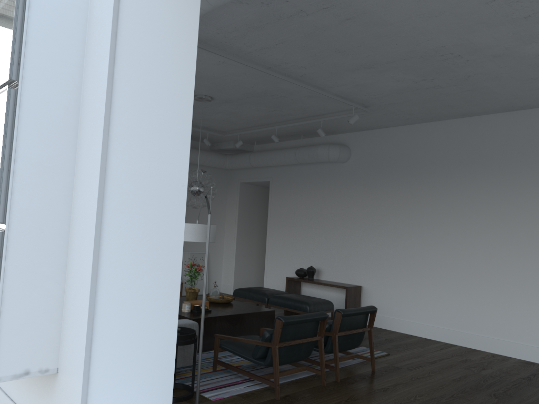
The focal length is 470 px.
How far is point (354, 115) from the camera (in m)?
6.126
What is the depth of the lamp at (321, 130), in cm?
707.7
